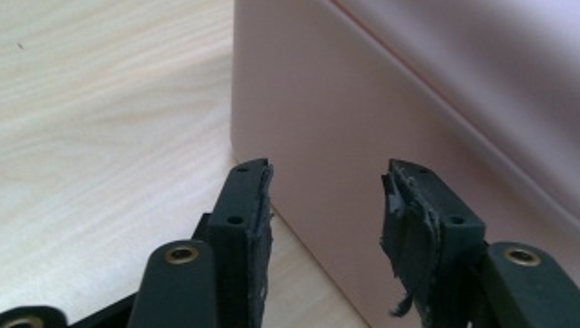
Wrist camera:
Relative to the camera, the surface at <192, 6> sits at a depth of thirty centimetres.
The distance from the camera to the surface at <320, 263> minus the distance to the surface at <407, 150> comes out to ten centimetres.
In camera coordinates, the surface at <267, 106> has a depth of seventeen centimetres.
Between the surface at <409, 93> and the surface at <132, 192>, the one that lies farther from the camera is the surface at <132, 192>.
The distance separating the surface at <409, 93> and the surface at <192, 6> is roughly twenty-five centimetres.
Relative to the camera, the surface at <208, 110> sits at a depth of twenty-four centimetres.
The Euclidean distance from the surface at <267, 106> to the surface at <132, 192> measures nine centimetres.
